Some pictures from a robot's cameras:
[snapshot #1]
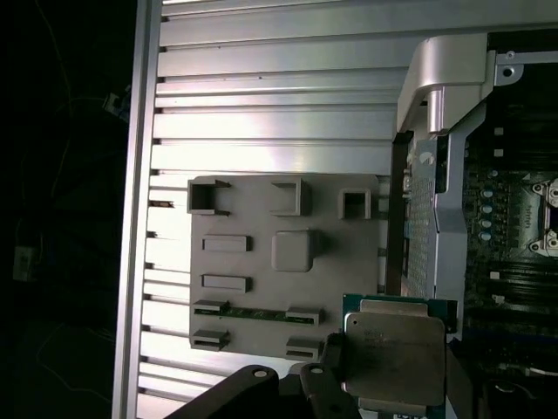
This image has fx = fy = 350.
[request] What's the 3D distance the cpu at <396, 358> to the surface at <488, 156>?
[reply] Just about 243mm.
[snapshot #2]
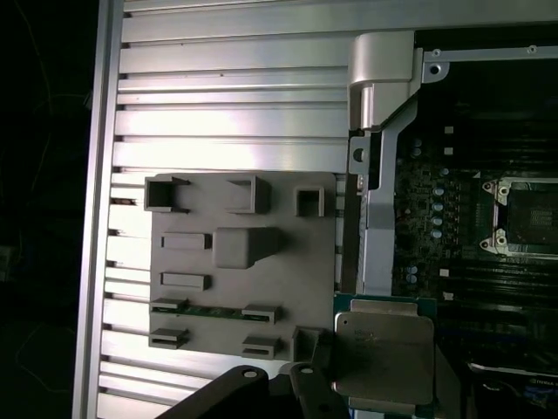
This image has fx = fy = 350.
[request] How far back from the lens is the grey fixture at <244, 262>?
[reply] The camera is 236mm from the grey fixture at <244, 262>.
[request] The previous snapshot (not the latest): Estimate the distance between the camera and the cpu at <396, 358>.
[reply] It's 149mm away.
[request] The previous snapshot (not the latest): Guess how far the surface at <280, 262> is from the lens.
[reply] 241mm, roughly.
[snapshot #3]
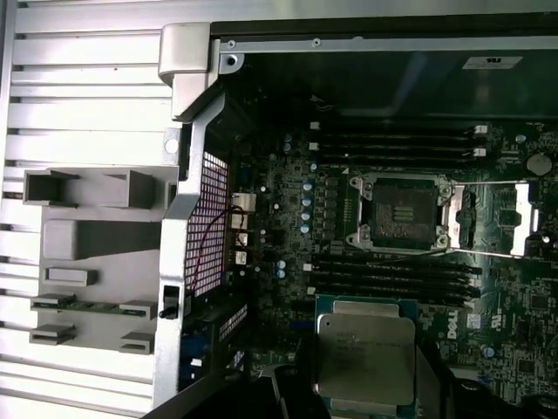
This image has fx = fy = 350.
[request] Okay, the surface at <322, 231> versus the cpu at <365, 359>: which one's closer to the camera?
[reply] The cpu at <365, 359>, I think.
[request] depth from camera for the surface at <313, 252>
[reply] The depth is 317mm.
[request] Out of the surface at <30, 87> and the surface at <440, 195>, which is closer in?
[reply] The surface at <440, 195> is nearer.
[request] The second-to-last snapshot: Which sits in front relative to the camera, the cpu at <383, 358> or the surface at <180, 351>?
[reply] The cpu at <383, 358> is closer to the camera.
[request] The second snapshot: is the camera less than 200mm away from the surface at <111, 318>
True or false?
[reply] False
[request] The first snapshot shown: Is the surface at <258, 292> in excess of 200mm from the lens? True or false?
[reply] True
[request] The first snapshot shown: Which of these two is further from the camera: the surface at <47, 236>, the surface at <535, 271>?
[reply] The surface at <47, 236> is more distant.
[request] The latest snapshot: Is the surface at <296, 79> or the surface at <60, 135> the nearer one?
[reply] I'd say the surface at <296, 79>.
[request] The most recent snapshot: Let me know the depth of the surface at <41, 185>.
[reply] Estimated at 357mm.
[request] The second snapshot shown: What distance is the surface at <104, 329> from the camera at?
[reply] It's about 398mm away.
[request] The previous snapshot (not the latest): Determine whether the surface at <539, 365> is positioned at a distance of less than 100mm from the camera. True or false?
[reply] False
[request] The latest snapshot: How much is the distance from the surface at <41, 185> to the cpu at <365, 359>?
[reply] Best guess: 369mm.
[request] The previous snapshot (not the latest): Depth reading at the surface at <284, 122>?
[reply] Somewhere near 359mm.
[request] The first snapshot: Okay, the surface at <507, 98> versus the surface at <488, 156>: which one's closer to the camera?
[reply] The surface at <507, 98>, it seems.
